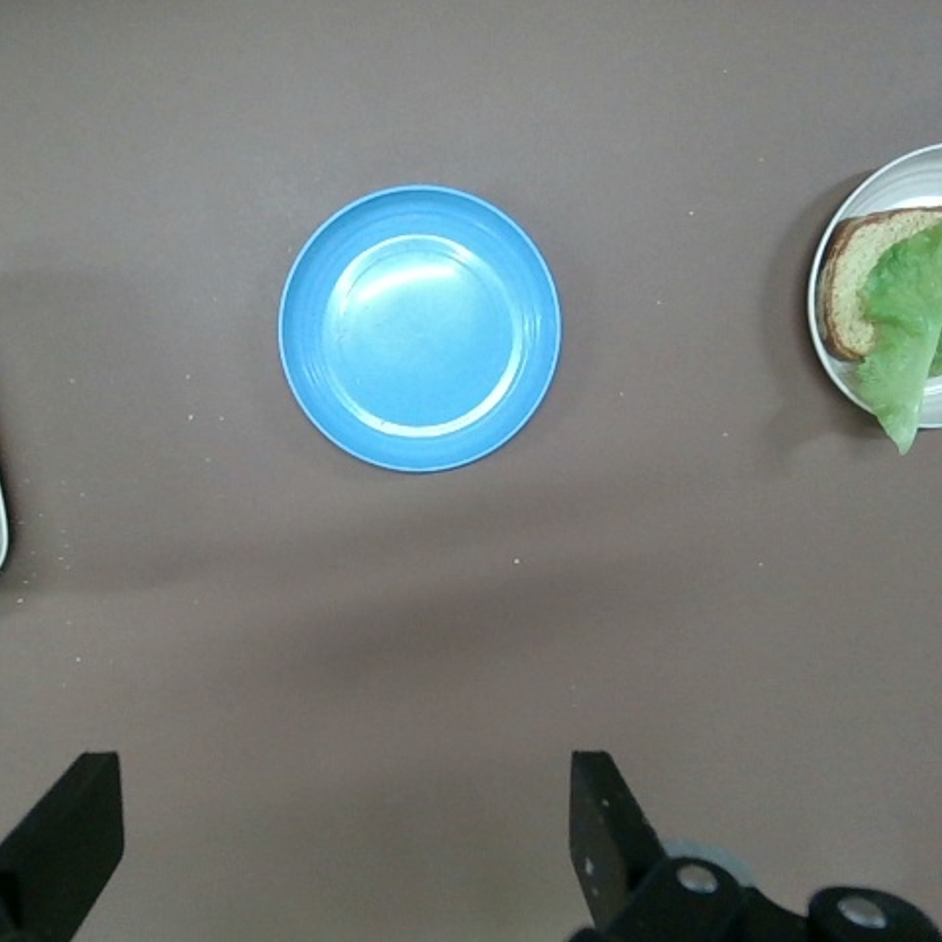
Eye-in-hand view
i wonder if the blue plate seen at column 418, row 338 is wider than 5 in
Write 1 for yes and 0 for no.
1

